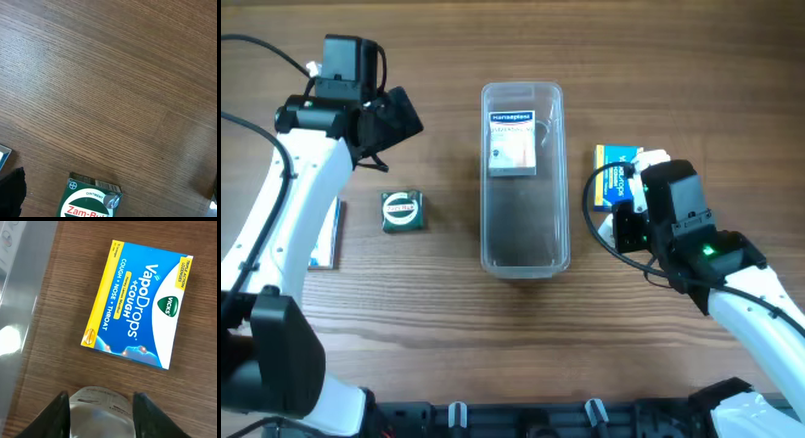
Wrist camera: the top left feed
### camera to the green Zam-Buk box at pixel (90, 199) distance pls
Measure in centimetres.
21.0cm from the camera.

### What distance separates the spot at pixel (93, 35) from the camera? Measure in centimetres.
24.0cm, roughly.

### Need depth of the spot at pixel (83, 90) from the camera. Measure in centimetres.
23.9cm from the camera.

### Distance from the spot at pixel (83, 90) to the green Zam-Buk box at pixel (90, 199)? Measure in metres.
About 0.124m, straight-line.

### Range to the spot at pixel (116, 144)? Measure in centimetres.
The spot at pixel (116, 144) sits about 24.0cm away.

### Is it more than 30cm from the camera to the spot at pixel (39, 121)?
No

